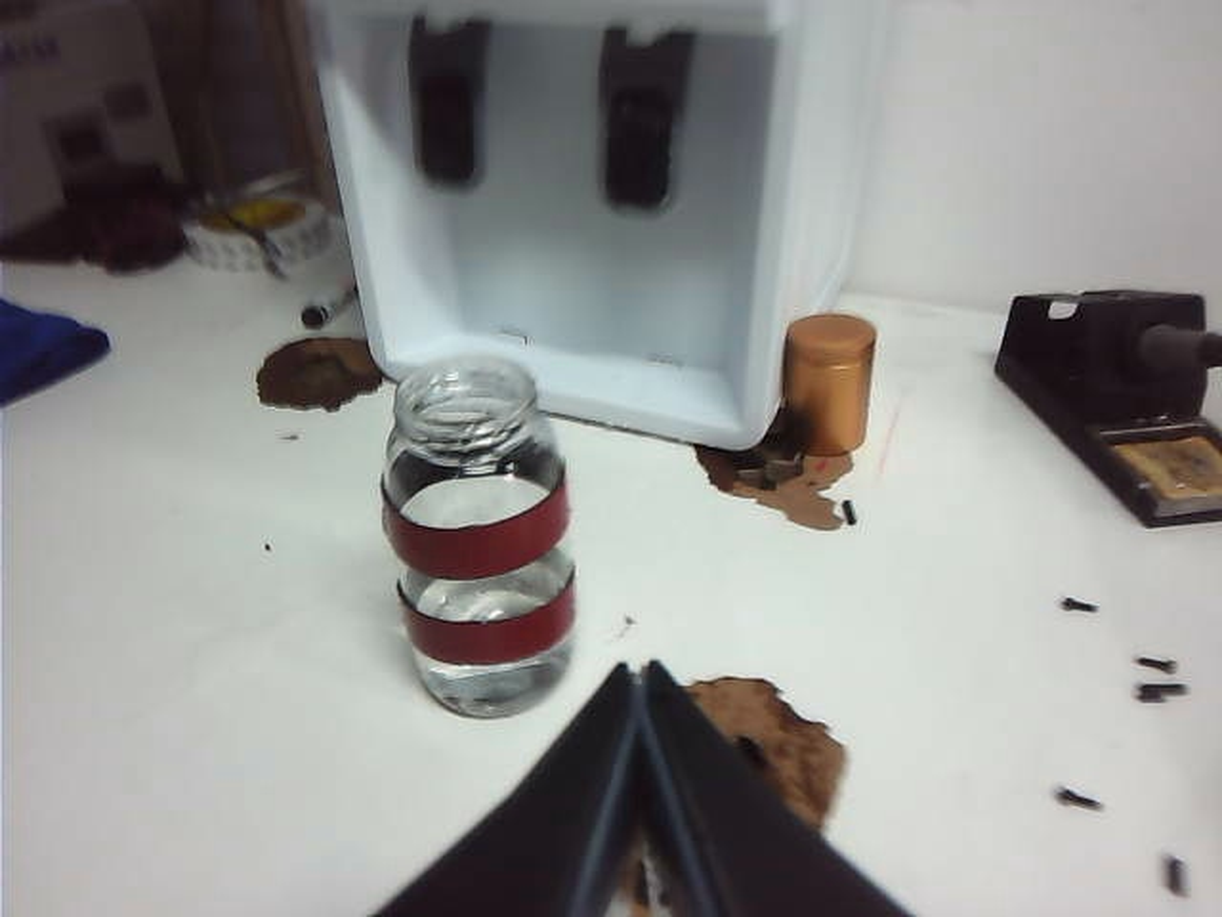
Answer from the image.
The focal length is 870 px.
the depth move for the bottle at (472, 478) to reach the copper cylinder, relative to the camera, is farther
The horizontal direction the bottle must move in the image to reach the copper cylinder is right.
